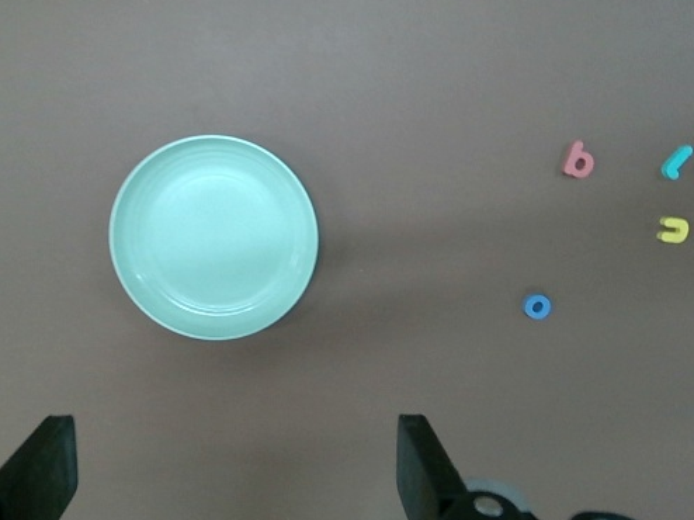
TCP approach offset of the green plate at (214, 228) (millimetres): 374
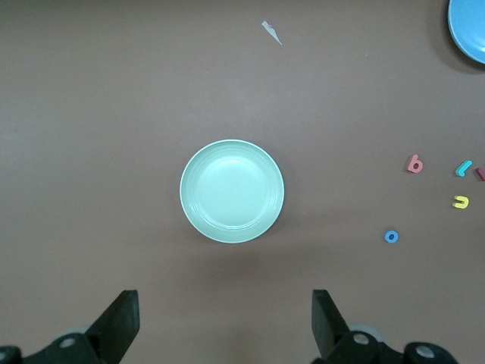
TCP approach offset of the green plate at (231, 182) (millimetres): 414
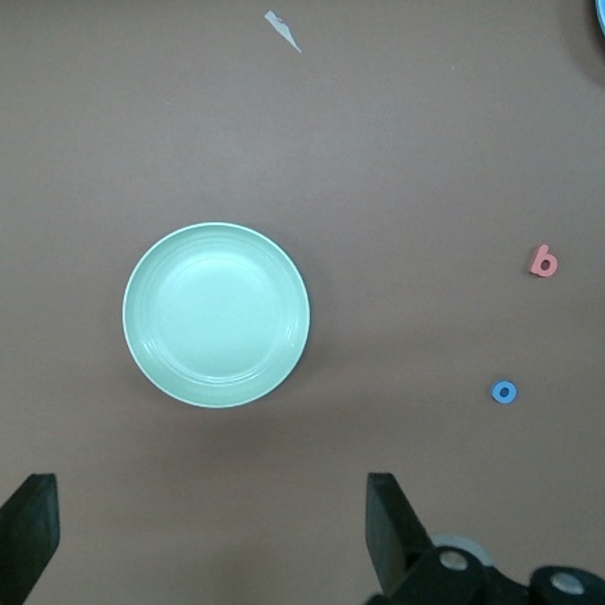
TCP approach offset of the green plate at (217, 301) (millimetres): 408
